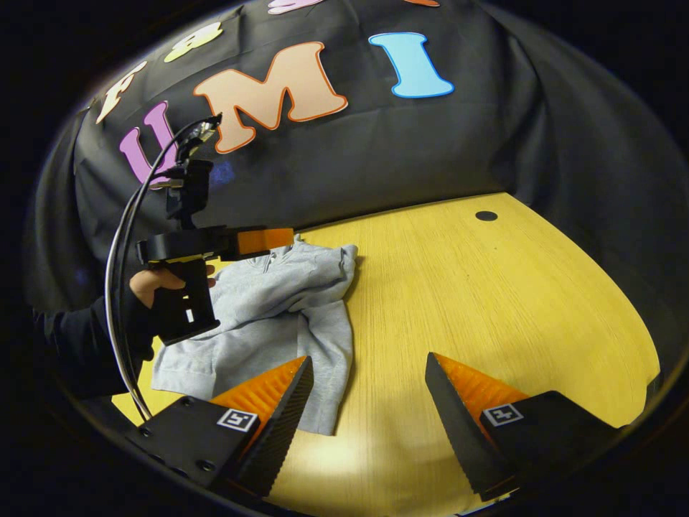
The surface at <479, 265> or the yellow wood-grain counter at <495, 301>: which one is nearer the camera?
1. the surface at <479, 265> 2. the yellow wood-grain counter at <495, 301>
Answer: 2.
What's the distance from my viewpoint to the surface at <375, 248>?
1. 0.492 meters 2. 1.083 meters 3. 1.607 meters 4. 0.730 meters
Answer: 1.
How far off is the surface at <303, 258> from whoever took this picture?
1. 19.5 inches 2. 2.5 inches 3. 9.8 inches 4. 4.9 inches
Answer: 1.
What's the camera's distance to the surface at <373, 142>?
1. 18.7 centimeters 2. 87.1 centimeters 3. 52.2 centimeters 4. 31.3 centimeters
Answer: 3.
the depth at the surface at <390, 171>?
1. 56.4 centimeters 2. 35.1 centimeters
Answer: 1.
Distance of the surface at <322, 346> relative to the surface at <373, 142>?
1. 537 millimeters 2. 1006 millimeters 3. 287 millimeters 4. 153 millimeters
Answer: 1.
